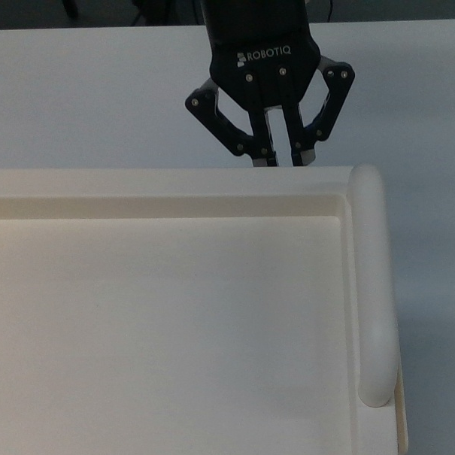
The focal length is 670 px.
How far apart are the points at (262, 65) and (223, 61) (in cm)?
2.9
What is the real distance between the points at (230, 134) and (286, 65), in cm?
6.9
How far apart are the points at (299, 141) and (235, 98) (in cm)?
5.8
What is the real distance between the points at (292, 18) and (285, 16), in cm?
0.6
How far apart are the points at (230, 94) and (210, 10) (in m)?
0.06
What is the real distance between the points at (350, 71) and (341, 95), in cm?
1.9
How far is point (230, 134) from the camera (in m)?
0.52
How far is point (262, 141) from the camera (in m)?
0.52
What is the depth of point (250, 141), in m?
0.52
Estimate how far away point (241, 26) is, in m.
0.46
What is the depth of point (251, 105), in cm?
50.2
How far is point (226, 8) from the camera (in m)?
0.46
